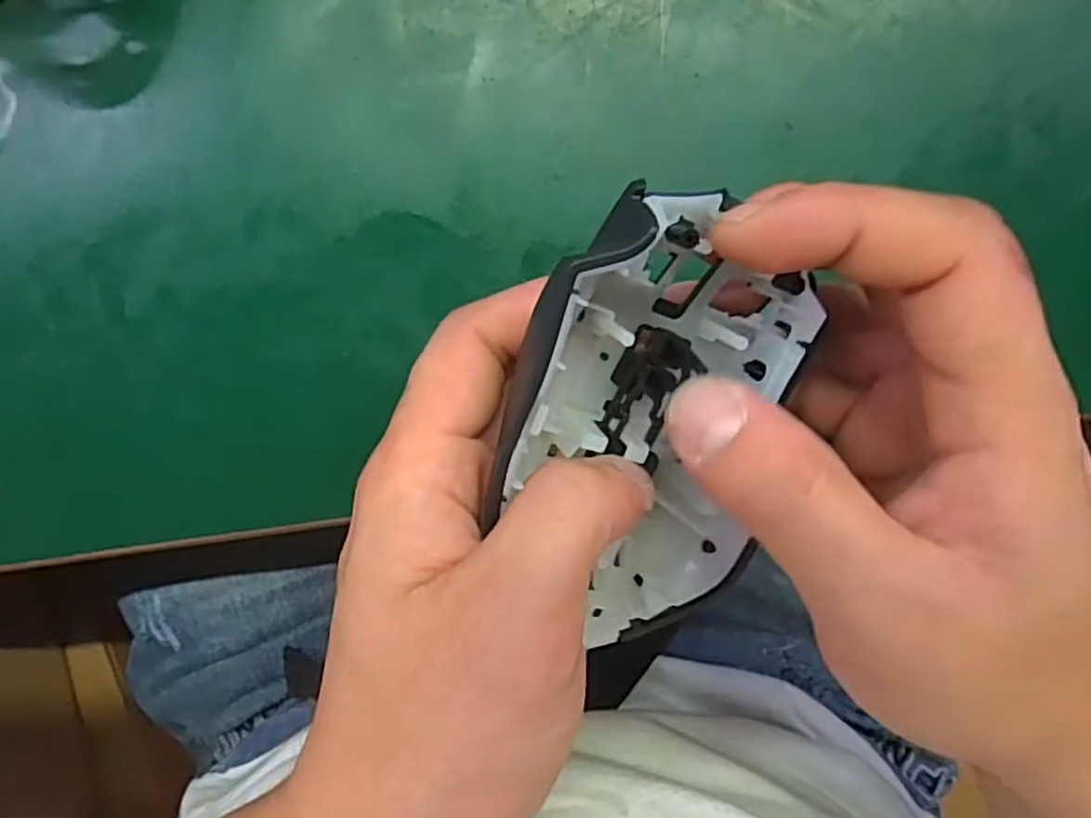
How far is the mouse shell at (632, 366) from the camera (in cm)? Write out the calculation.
Edge pixels: (735, 198), (585, 648)
Physical size ~ 11.9 cm
Apparent size = sqrt((735 - 585)**2 + (648 - 198)**2) = 474 px
Focal length ~ 740 px
Distance = focal length * physical size / apparent size = 740 * 11.9 / 474 = 18.6 cm
